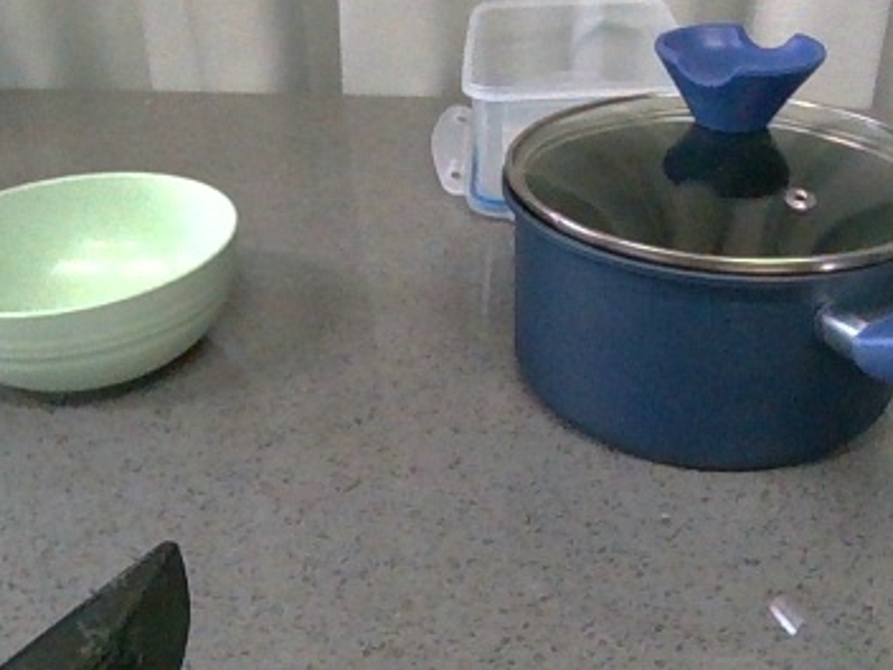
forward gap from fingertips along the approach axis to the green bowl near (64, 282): 13.8in
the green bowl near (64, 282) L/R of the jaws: left
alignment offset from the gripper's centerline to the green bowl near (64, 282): left by 8.5in and down by 5.6in
